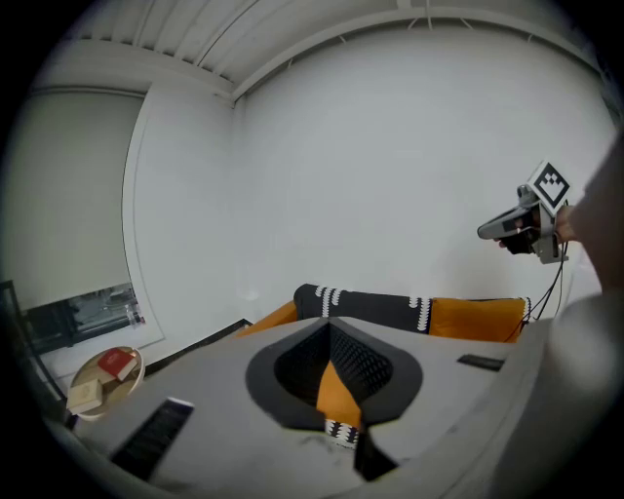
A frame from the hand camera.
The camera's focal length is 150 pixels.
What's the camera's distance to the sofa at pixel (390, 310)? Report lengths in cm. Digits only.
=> 72.7
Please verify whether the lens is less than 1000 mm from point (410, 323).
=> Yes
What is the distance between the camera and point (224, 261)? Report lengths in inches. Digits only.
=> 51.3
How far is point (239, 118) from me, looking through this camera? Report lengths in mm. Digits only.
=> 1239
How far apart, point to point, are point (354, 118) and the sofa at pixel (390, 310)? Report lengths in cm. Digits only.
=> 118.6
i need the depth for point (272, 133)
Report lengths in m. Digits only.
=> 1.060
